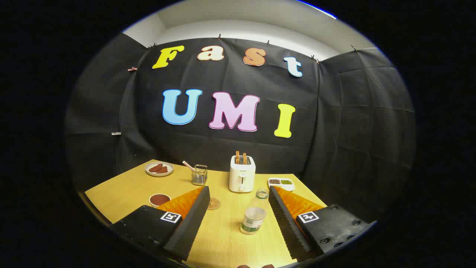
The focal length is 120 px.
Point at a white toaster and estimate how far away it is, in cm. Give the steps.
Position in the image: (242, 173)
Opposite edges: (229, 173), (254, 174)
Size in the image = √((254 - 229)² + (174 - 173)²) = 25 px
True size ≈ 11.4 cm
Distance = focal length · true size / size in the image = 120 · 11.4 / 25 = 54.7 cm
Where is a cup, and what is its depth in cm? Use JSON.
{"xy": [160, 200], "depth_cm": 28.9}
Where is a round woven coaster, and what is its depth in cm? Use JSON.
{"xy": [213, 203], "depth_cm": 42.9}
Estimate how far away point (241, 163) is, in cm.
60.4
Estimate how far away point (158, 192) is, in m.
0.415
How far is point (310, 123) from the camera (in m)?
0.932
